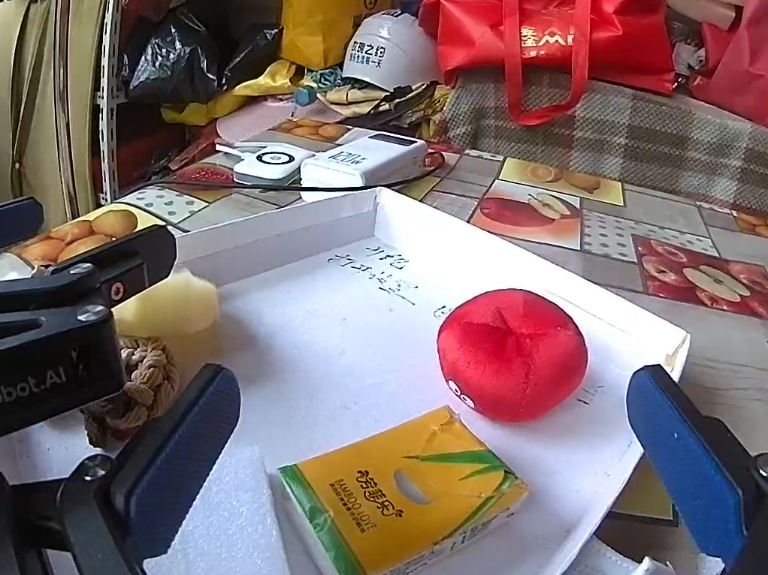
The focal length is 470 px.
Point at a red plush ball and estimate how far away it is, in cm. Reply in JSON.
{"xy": [511, 353], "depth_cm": 18.9}
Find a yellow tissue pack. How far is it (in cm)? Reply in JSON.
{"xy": [385, 505], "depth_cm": 13.0}
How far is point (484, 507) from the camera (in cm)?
13.3
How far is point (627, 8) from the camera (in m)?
0.591
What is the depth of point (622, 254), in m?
0.396
